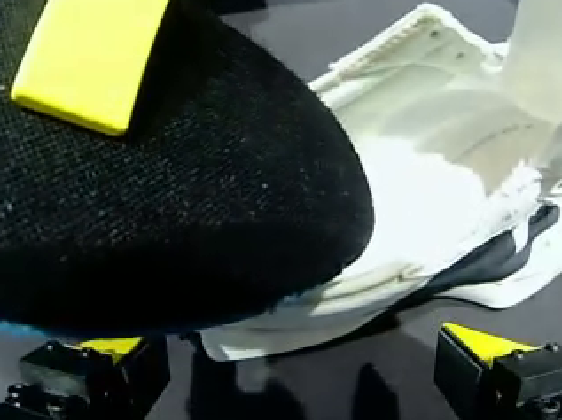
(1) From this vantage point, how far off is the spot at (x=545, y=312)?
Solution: About 17 cm
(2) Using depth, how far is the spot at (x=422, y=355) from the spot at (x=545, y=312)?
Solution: About 8 cm
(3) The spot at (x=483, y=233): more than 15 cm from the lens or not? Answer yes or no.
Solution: No
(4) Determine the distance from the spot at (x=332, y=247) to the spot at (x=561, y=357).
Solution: About 6 cm
